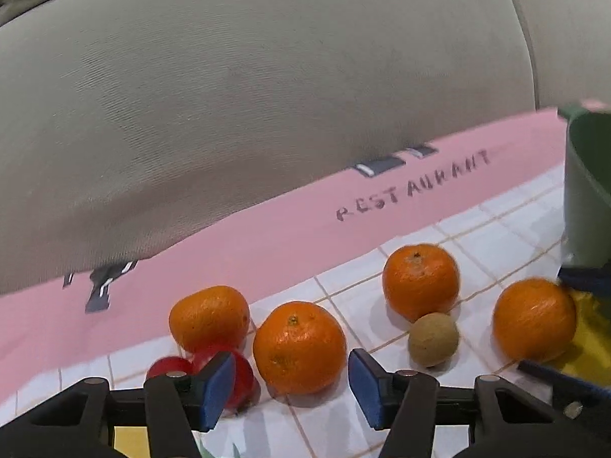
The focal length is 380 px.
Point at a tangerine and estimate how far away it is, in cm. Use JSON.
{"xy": [298, 346], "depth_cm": 16.8}
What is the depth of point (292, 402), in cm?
18.3
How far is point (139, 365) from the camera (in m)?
0.215
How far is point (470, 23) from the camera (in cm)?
33.1
